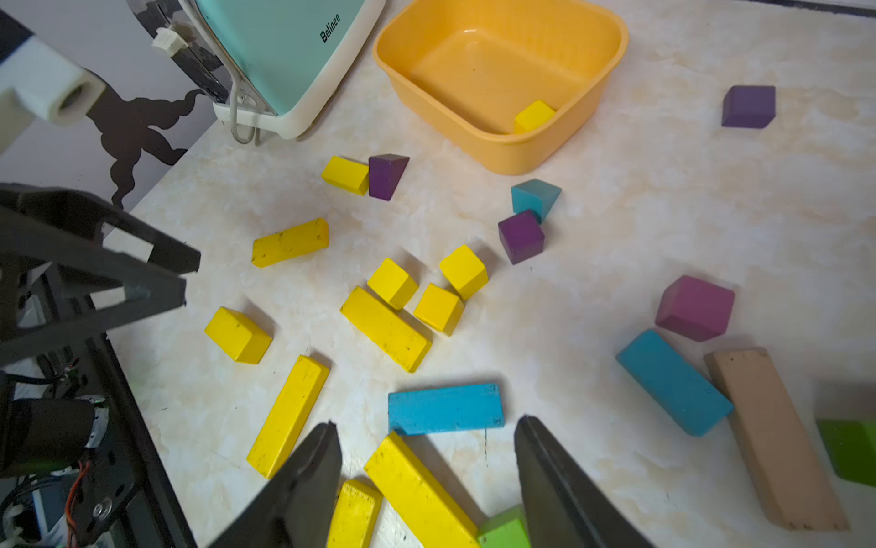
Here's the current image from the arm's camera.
Operator: The yellow block at pixel x=287, y=417 — how far ahead of the fingertips along the approach axis, in millimeters?
Robot: 121mm
Operator: The yellow block at pixel x=287, y=417, relative to the gripper: left side or right side?
Robot: Left
Operator: If we only count the gripper's forward direction, how far is the yellow cube at pixel x=232, y=329 from the fingertips, in millimeters?
Robot: 180mm
